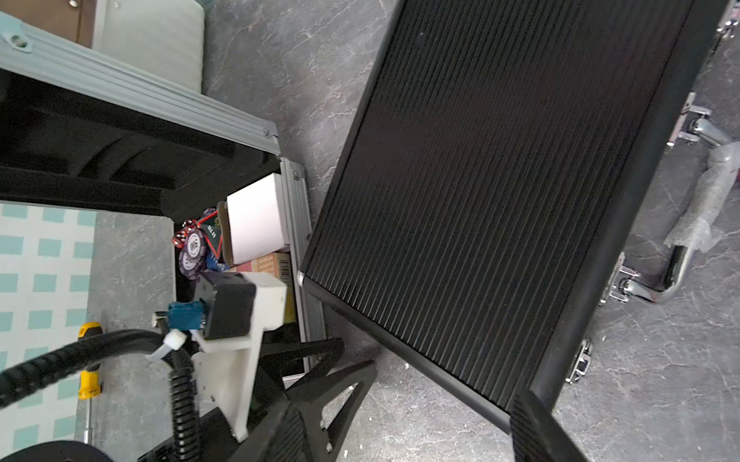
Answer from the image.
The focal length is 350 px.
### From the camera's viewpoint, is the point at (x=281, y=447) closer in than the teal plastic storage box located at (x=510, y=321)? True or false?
Teal plastic storage box not visible

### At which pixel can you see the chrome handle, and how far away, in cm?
(x=678, y=264), 19.8 cm

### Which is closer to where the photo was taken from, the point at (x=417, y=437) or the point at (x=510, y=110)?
point at (x=510, y=110)

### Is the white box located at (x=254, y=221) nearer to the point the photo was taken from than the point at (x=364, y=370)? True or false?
False

